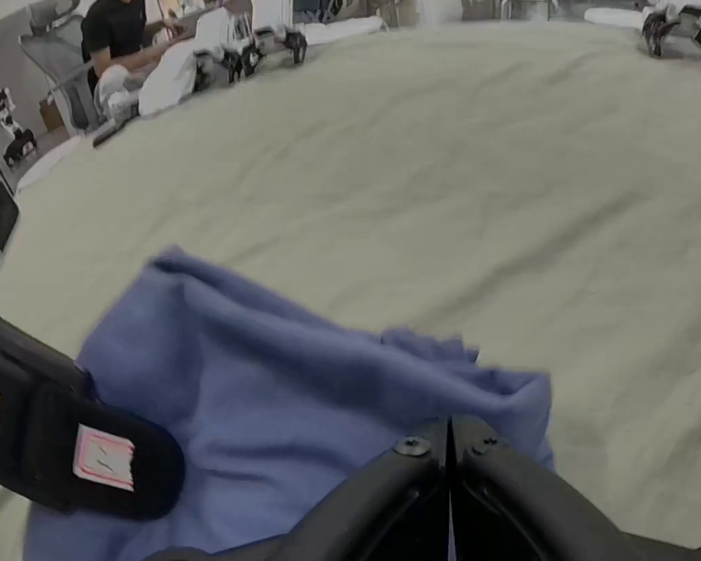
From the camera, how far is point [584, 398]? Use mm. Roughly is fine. 145
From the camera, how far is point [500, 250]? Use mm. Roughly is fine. 222
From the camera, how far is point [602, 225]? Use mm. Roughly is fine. 211
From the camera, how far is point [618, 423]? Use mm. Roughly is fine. 132
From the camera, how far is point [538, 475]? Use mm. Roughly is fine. 65
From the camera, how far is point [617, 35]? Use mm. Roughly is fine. 543
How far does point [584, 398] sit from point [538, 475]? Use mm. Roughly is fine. 104
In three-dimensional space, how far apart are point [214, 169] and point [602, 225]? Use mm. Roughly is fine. 400
